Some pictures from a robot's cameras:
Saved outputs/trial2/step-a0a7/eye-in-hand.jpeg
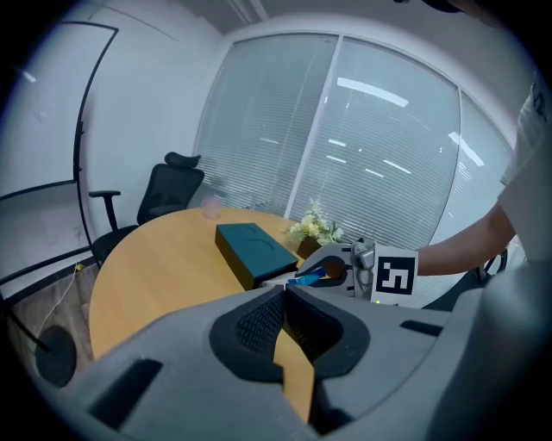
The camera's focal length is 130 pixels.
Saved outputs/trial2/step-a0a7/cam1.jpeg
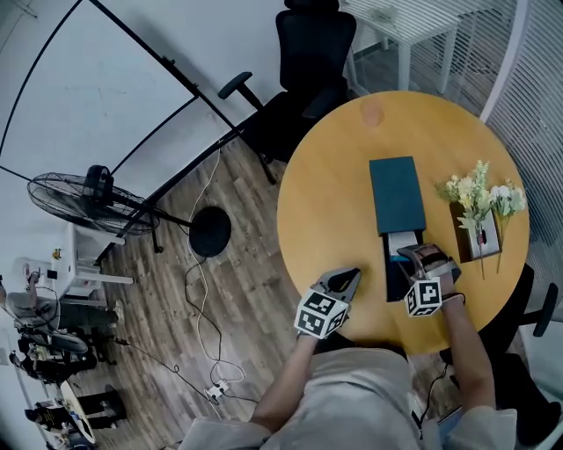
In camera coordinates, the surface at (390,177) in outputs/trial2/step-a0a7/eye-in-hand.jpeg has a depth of 63.8 cm.
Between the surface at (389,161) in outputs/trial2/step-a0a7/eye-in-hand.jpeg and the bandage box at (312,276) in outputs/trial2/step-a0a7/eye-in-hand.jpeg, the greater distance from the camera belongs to the surface at (389,161) in outputs/trial2/step-a0a7/eye-in-hand.jpeg.
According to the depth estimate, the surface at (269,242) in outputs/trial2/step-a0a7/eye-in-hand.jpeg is 39.9 cm from the camera.
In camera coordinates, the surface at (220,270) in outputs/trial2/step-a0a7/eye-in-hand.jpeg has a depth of 31.7 cm.
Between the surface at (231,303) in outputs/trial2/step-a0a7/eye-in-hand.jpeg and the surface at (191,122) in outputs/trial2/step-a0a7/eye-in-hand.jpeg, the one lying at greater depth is the surface at (191,122) in outputs/trial2/step-a0a7/eye-in-hand.jpeg.
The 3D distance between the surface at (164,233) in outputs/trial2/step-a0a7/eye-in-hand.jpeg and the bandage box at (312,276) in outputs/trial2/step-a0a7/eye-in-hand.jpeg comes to 47.1 cm.
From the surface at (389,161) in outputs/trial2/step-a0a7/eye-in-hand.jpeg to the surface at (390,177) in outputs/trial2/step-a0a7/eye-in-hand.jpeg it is 9.8 cm.
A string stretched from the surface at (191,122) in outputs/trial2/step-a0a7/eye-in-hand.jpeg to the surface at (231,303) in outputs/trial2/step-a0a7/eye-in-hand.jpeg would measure 154.1 cm.
